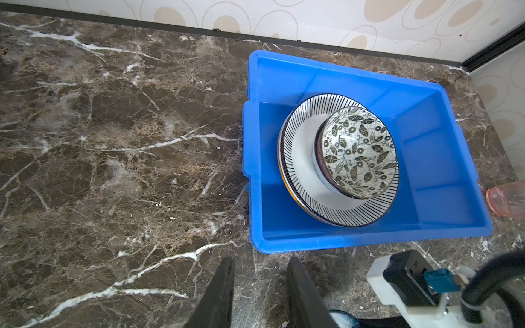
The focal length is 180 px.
Question: Guess how far the black-white bowl at column 358, row 150 is from the lens. Use cm. Just the number.
Answer: 28.9

Question: how far till the fingertips are even with the striped plate at column 301, row 170
Use cm. Just the number.
Answer: 19.0

Question: For alignment with the black-white bowl at column 358, row 150, would you move the gripper left or right?
Answer: right

Question: How far do I shift left or right to line up with the striped plate at column 301, row 170? Use cm. Just the number. Use signs: + is right.
Answer: +6.7

